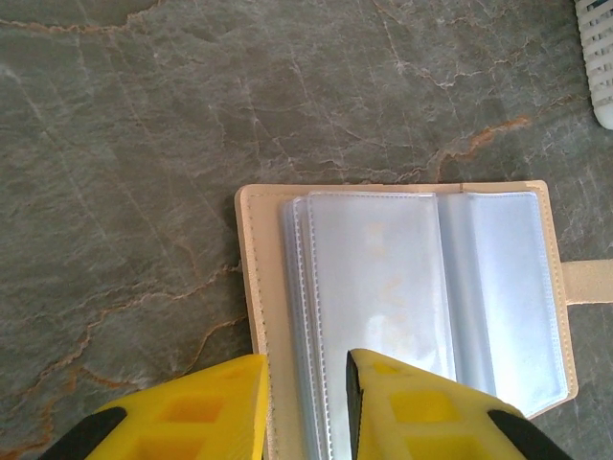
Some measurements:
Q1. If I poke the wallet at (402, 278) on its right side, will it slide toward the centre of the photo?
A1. yes

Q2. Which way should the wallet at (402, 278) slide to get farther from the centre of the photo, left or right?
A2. right

